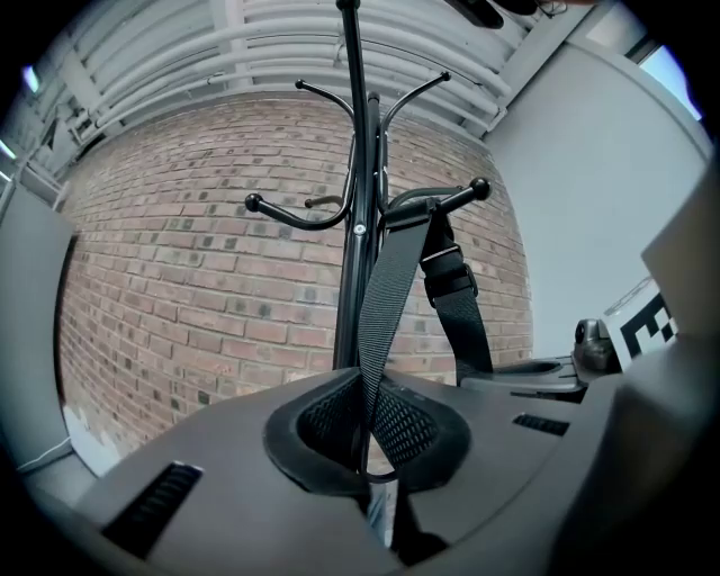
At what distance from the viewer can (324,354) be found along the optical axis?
1.403 ft

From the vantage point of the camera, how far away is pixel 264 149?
1.688 feet

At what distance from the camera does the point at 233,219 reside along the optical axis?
0.443 meters

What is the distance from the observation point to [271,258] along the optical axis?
447 millimetres

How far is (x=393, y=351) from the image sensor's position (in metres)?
0.466

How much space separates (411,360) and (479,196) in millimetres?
464

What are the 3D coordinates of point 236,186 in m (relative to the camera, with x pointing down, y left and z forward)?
(-0.351, 0.424, 0.464)

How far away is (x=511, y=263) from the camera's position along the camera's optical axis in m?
0.651

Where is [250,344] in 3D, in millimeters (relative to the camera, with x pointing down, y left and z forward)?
(154, 288, 393)

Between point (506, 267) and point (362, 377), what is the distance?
881 millimetres

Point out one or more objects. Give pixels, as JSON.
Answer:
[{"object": "coat rack", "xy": [353, 114]}]

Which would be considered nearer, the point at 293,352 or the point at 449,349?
the point at 293,352

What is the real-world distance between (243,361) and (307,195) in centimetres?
53.6

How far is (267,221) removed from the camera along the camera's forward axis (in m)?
0.464

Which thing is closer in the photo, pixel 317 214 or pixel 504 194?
pixel 317 214

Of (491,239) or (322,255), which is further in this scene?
(491,239)

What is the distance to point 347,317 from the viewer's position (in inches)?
5.62

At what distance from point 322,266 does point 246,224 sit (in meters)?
0.275
